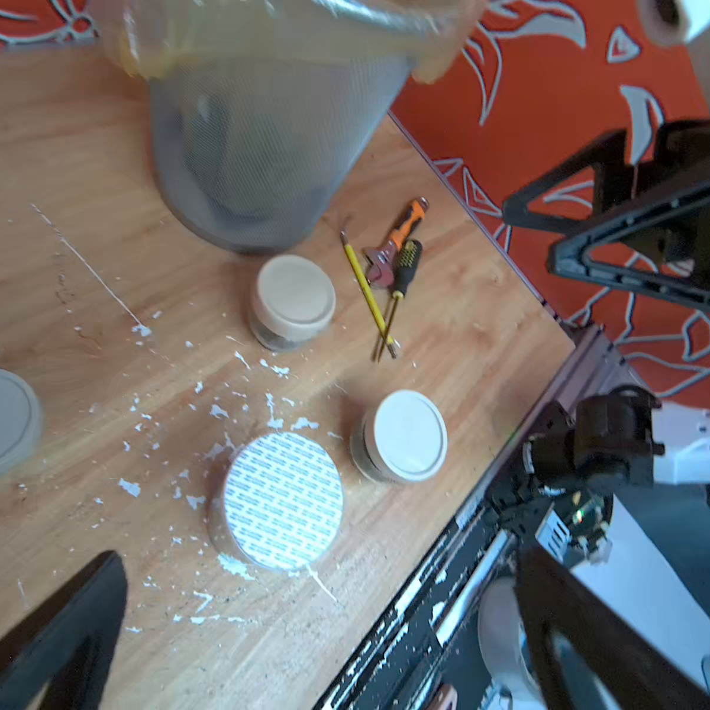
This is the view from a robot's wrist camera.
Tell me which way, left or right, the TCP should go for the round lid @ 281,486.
I'd say left.
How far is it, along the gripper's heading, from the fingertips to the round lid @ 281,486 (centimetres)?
Close to 13.8 cm.
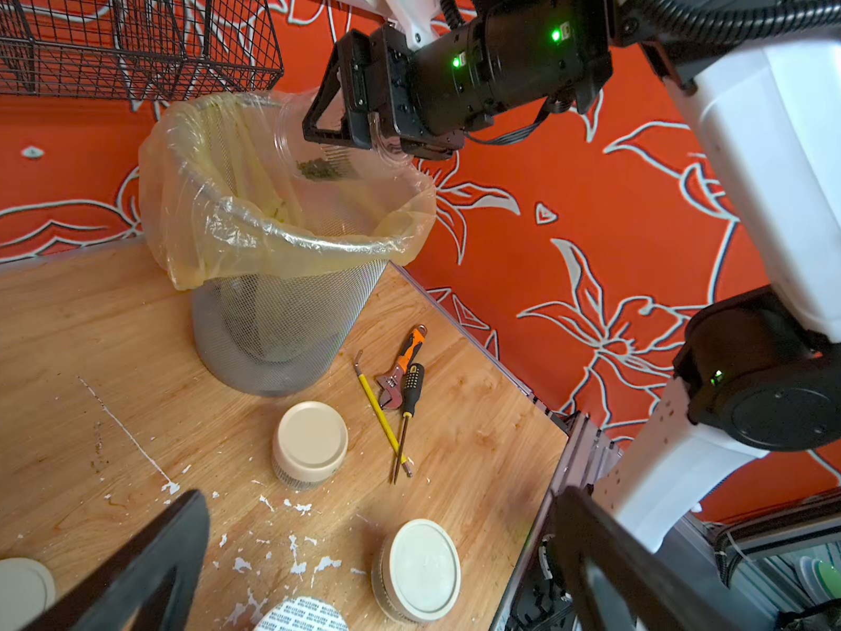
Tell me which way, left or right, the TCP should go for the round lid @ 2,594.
I'd say left.
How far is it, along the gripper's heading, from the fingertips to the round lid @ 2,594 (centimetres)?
Close to 9.4 cm.
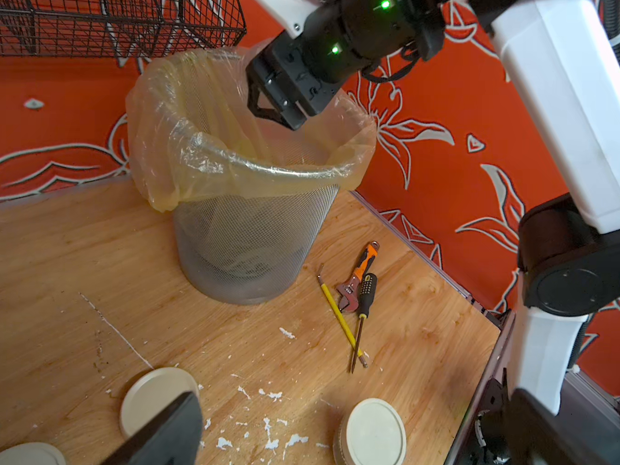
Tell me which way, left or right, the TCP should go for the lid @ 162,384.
I'd say left.
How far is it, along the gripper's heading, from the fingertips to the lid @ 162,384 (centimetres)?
Close to 20.2 cm.
